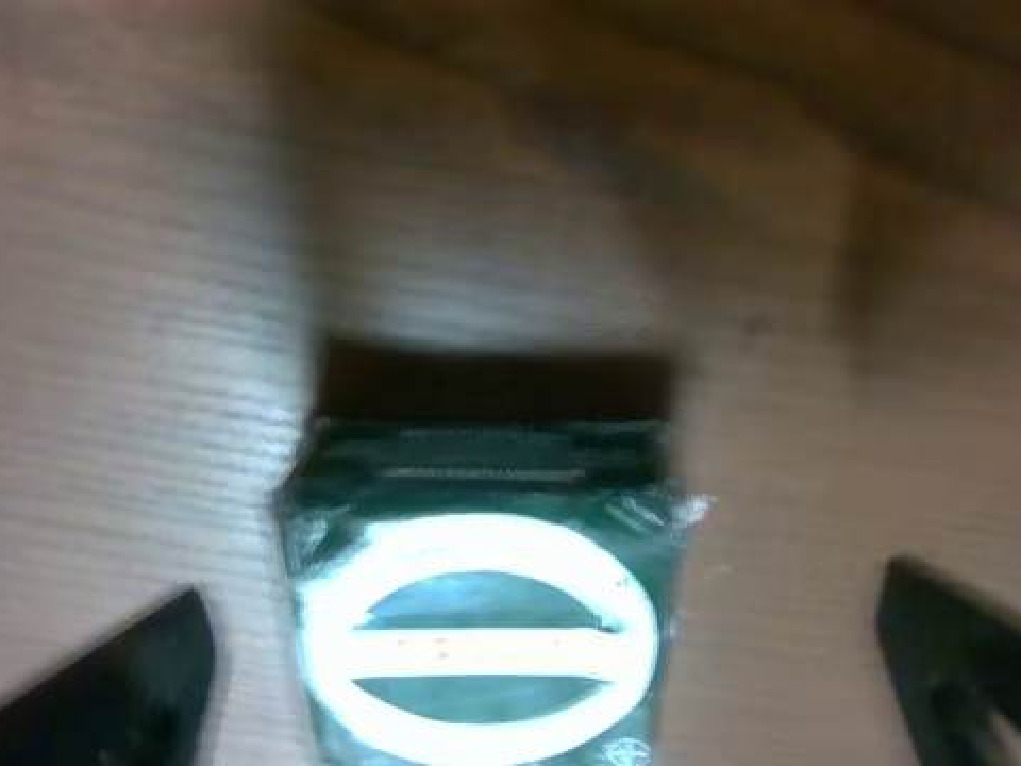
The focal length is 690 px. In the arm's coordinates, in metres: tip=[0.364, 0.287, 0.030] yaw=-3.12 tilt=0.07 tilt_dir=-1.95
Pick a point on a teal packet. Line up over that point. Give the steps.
Teal packet: pixel (483, 541)
Spot straight below the gripper: (525, 592)
Error right in the image ≈ -0.006 m
Error up in the image ≈ 0.008 m
Image right, in the arm's axes = (cos(yaw), sin(yaw)) = (cos(-3.12), sin(-3.12)) = (-1.000, -0.022)
Image up, in the arm's axes = (-sin(yaw), cos(yaw)) = (0.022, -1.000)
Move = error right × image right + error up × image up = -0.006 × (-1.000, -0.022) + 0.008 × (0.022, -1.000) = (0.006, -0.008) m
Goal = tip + move = (0.364, 0.287) + (0.006, -0.008) = (0.370, 0.279) m
Length of the move = √(0.006² + (-0.008)²) = 0.010 m
Lined up to begin with (within 0.02 m)? 0.010 < 0.02, so yes
